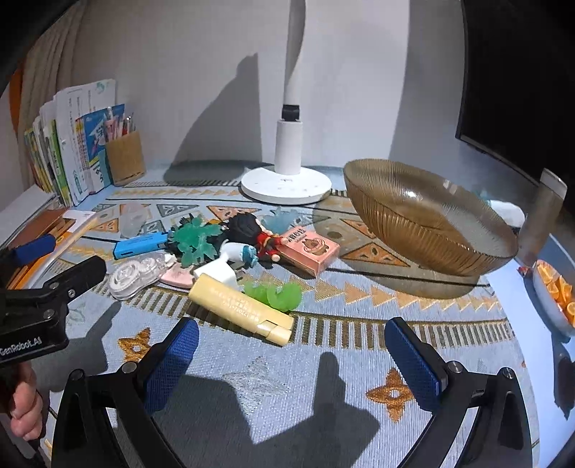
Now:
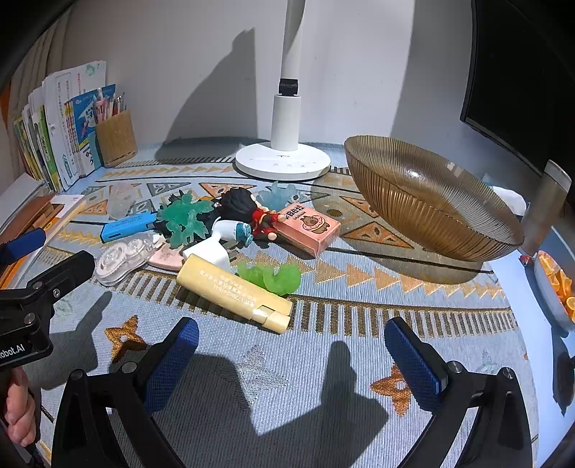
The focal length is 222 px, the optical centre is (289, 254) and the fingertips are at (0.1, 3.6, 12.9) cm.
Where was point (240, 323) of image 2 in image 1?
[246, 337]
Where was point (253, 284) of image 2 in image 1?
[258, 301]
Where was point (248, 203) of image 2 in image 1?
[253, 227]
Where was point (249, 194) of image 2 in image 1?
[254, 218]
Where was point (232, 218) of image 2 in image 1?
[239, 241]
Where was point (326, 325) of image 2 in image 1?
[325, 338]
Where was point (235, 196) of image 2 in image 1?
[241, 221]
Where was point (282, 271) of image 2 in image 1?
[285, 290]
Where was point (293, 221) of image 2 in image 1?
[295, 244]
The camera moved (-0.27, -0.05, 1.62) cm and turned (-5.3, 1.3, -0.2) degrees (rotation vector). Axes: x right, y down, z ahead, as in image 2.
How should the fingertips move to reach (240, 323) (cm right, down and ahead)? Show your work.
Same point in image 1: (246, 337)
Lens distortion: small
Without the rotation = (246, 337) rotated by (5.3, -1.3, 0.2) degrees = (242, 314)
Disparity in y = 314 - 323 = -9 px, too small to triangulate
Depth by eye ~ 14.7 cm
Right of the camera ~ -3.4 cm
Down from the camera ~ 4.8 cm
From the fingertips = (right, down, depth) - fingertips = (-3.4, 4.8, 14.7) - (0.1, 3.6, 12.9) = (-3.5, 1.2, 1.8) cm
Between the fingers? maybe
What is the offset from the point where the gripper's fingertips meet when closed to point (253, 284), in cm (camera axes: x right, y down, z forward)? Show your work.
Same point in image 1: (258, 301)
Lens distortion: small
Without the rotation = (258, 301) rotated by (5.3, -1.3, 0.2) degrees = (253, 280)
Disparity in y = 280 - 284 = -4 px, too small to triangulate
Depth by eye ~ 14.5 cm
Right of the camera = (x - centre x) * depth / focal length = (253 - 289) * 14.5 / 222 = -2.4 cm
Down from the camera = (y - centre y) * depth / focal length = (284 - 254) * 14.5 / 222 = 2.0 cm
From the fingertips = (right, down, depth) - fingertips = (-2.4, 2.0, 14.5) - (0.1, 3.6, 12.9) = (-2.5, -1.6, 1.6) cm
Between the fingers? no
